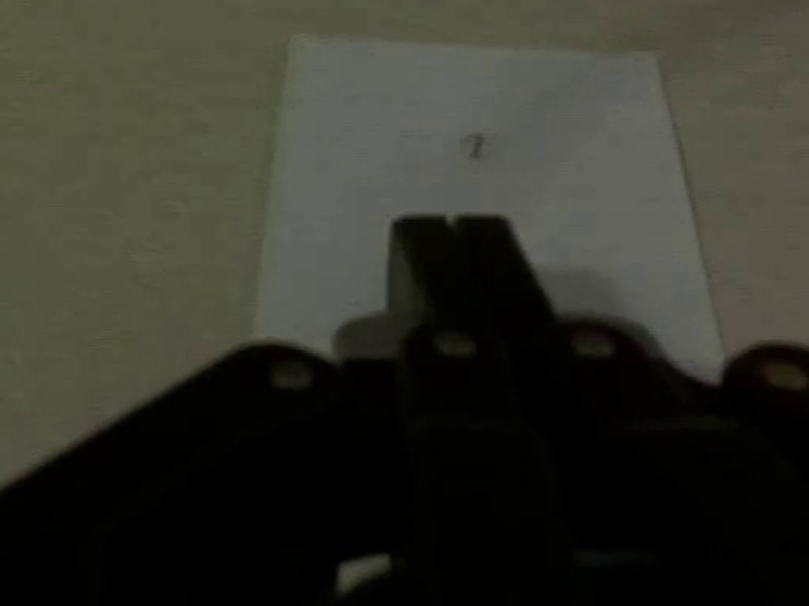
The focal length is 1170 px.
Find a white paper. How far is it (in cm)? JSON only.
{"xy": [334, 121], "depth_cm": 24.2}
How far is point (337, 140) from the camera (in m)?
0.239
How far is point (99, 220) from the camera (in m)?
0.227
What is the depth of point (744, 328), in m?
0.206
